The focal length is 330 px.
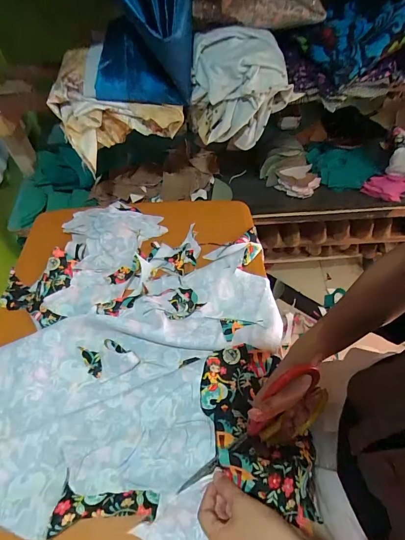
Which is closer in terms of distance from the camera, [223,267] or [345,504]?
[345,504]

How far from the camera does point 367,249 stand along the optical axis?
3.899 ft

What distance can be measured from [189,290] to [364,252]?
2.890 ft

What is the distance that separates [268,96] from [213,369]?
0.503 m

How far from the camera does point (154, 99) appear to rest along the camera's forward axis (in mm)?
614

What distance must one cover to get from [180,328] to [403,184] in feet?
2.217

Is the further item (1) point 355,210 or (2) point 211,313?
(1) point 355,210

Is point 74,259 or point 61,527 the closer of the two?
point 61,527

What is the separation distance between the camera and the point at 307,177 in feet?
2.725

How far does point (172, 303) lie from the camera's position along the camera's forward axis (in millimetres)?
577

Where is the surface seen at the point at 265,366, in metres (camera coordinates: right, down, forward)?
(0.096, 0.149, 0.509)

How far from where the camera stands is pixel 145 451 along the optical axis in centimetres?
42.4

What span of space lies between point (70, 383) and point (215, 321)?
246 mm

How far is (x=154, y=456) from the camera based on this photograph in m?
0.419

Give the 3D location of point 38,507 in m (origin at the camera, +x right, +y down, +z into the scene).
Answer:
(-0.206, 0.298, 0.414)

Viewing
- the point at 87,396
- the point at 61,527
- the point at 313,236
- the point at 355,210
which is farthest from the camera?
the point at 313,236

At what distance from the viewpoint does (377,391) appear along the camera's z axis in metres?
0.293

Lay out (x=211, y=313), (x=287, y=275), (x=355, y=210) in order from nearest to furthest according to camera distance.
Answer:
(x=211, y=313) < (x=355, y=210) < (x=287, y=275)

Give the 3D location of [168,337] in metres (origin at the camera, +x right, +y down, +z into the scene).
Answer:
(-0.053, 0.107, 0.522)

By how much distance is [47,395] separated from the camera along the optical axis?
497mm

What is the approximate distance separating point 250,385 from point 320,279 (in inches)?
41.60

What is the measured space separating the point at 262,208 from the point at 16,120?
0.616 m

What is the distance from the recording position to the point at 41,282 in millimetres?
591
